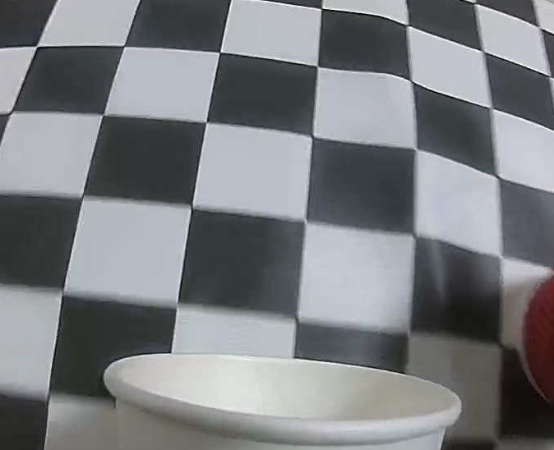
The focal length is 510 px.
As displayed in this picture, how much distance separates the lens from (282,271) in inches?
7.51

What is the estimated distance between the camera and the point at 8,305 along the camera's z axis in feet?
0.567

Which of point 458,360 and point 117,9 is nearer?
point 458,360

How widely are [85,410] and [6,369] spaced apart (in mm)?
35

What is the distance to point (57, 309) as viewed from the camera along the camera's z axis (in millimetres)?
175

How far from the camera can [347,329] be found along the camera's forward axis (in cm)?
18.6

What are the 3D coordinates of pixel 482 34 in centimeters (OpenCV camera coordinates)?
(11.3, -11.2, 25.3)

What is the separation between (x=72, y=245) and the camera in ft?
0.605

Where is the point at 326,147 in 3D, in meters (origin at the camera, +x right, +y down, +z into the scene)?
(0.021, -0.033, 0.212)

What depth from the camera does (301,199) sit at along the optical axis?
0.663 feet

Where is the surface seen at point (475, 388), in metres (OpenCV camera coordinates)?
(0.081, 0.063, 0.184)

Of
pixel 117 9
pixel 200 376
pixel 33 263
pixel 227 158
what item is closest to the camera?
pixel 200 376

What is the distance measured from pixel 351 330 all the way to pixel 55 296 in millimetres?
113

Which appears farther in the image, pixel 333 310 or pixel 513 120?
pixel 513 120

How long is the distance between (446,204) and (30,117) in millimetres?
185

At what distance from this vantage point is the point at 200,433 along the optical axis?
0.068m

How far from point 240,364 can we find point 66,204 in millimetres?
106

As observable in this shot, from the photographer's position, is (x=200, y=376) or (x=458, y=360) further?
(x=458, y=360)

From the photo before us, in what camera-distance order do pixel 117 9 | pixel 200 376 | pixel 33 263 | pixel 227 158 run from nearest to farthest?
pixel 200 376 < pixel 33 263 < pixel 227 158 < pixel 117 9

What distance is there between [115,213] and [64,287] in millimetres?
35

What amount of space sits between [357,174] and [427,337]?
73 mm

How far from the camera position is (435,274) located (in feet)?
0.650

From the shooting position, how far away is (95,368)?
0.169 m
